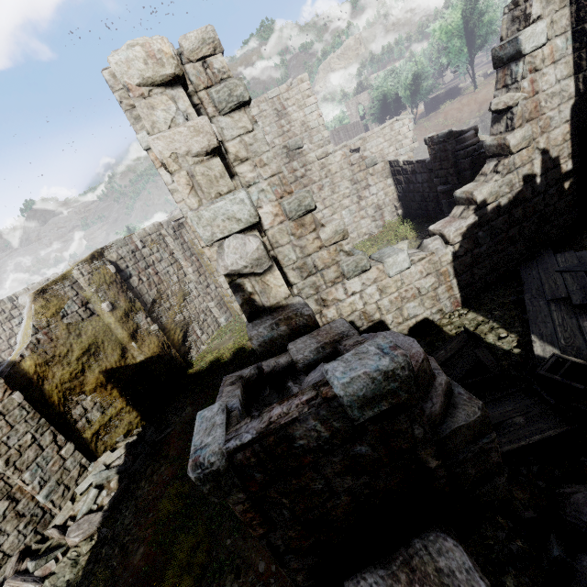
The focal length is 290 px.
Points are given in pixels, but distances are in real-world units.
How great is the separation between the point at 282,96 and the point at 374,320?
1687cm

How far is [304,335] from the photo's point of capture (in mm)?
3262

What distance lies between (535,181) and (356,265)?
5361 mm

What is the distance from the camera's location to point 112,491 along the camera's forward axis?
28.5ft

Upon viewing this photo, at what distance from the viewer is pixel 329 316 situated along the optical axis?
7.43m

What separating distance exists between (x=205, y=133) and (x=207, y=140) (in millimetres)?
83

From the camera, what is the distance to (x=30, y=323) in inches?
353

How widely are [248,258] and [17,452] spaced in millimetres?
9374

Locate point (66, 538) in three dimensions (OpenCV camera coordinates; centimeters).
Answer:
(-570, 616, 737)

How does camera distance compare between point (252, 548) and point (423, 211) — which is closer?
point (252, 548)

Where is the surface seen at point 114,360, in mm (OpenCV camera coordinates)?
(-6587, 2476, 10781)

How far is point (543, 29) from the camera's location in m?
6.57

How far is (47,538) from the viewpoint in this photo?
8.13 m

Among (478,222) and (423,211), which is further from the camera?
(423,211)

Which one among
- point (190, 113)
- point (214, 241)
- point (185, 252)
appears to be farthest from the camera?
point (185, 252)

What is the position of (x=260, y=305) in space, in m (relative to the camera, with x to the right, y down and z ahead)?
(-0.41, 0.15, 3.60)

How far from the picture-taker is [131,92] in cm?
357

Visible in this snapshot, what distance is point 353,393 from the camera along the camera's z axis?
1.64m

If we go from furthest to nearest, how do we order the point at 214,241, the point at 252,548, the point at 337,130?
the point at 337,130 → the point at 252,548 → the point at 214,241

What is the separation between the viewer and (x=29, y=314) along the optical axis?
8.95 meters

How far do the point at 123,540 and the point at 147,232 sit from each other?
36.9ft

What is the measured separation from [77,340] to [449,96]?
6983 cm

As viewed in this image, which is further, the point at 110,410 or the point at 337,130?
the point at 337,130
